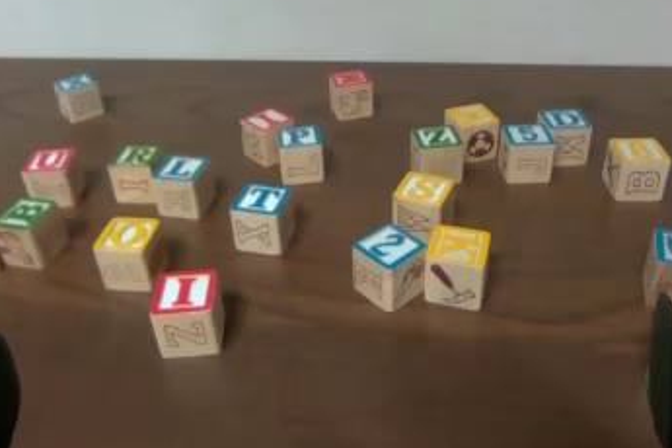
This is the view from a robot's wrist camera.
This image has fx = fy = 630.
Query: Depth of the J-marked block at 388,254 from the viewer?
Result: 32.3 centimeters
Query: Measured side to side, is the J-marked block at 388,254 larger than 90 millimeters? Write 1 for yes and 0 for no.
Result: 0
